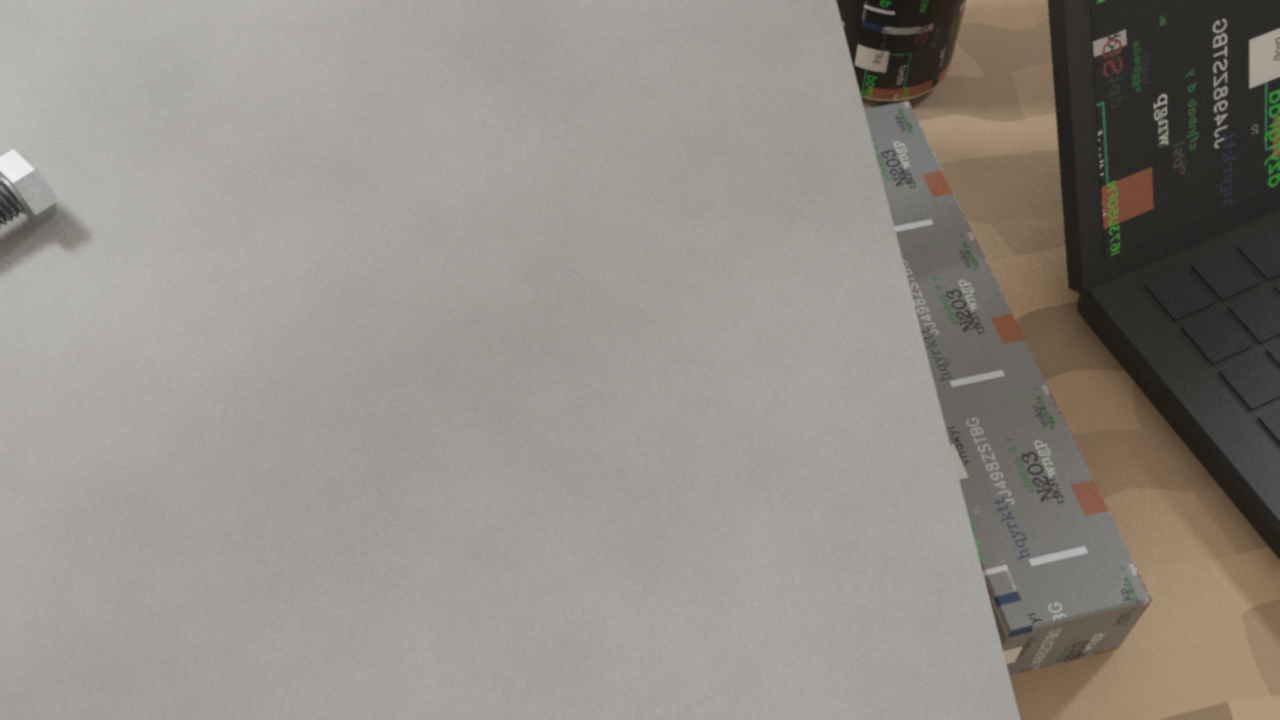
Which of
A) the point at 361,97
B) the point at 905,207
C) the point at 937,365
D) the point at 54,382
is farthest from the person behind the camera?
the point at 905,207

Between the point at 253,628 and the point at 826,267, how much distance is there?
0.393 ft

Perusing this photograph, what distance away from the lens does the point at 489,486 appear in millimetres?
236

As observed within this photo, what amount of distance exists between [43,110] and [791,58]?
0.153 metres

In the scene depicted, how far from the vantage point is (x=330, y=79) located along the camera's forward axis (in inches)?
11.43

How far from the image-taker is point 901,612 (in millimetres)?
223

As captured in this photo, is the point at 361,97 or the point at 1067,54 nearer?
the point at 361,97

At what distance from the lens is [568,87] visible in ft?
0.947

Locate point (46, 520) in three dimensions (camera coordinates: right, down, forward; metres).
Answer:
(-0.098, 0.027, 0.233)

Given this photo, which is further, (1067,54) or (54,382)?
(1067,54)

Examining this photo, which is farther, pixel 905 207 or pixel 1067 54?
pixel 905 207

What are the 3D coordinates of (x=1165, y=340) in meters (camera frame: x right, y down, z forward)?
(0.170, -0.006, 0.454)

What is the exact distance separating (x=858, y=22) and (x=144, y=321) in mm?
317

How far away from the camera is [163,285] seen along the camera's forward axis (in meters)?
0.261

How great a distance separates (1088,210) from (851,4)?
0.113 meters

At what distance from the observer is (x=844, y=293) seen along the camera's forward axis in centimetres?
25.9

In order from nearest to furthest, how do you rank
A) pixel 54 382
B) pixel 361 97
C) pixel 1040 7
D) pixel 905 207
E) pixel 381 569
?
pixel 381 569 → pixel 54 382 → pixel 361 97 → pixel 905 207 → pixel 1040 7

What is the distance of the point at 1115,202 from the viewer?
0.454 meters

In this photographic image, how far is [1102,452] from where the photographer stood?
44.5cm

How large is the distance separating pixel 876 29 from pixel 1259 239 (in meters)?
0.149

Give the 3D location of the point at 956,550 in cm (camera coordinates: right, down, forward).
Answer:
(5.2, 3.1, 22.9)

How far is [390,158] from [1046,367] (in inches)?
10.38

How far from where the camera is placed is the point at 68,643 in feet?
0.725
